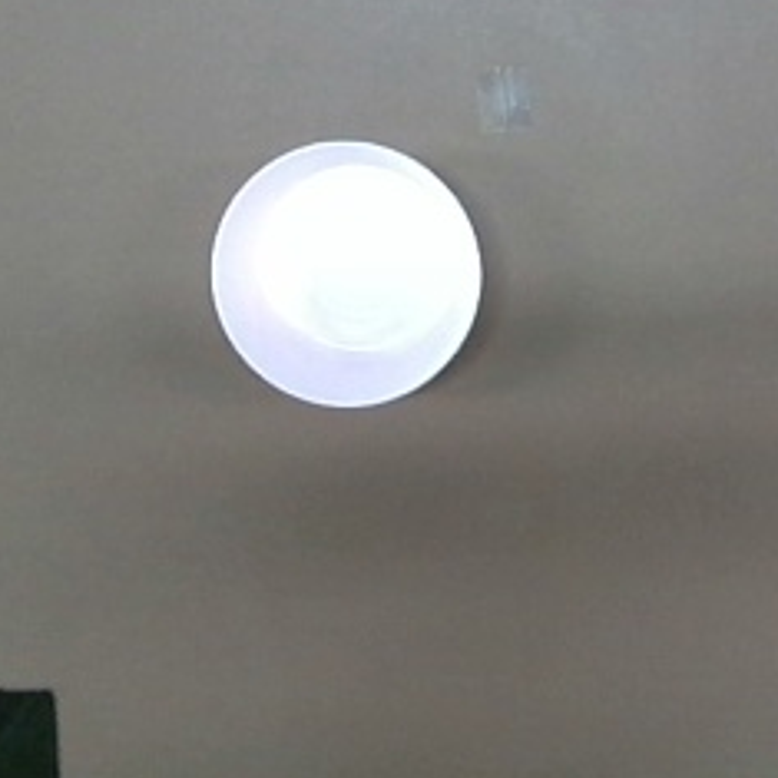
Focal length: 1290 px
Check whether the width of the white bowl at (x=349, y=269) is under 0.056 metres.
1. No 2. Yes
1.
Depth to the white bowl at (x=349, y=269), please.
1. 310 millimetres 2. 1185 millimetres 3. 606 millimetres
3.
